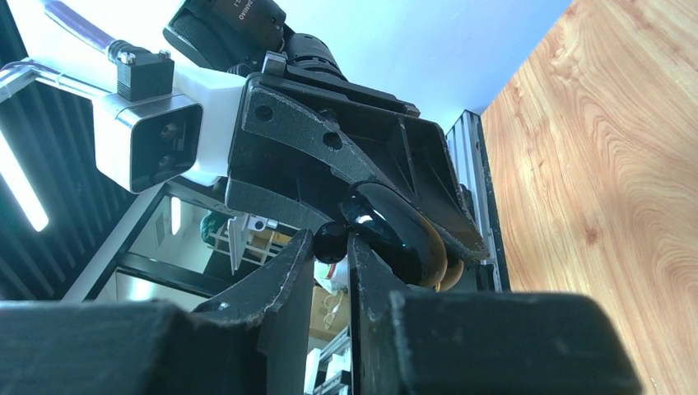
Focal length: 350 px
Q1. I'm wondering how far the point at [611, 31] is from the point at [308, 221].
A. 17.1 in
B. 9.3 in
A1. A

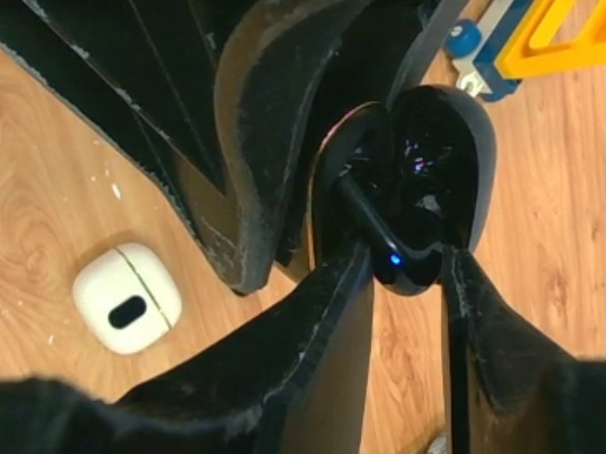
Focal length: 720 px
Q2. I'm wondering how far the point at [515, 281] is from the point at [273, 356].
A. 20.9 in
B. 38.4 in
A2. A

